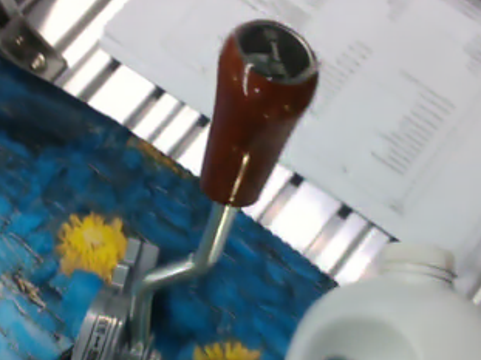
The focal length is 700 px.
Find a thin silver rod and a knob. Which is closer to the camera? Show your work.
Thin silver rod: pixel (192, 268), depth ≈ 34.3 cm
Knob: pixel (268, 62), depth ≈ 26.0 cm
Comparison: 26.0 < 34.3
Answer: knob
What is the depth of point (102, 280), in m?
0.46
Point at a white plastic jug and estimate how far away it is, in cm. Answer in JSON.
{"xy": [430, 349], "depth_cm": 34.5}
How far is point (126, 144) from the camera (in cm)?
49.1
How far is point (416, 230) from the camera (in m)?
0.47
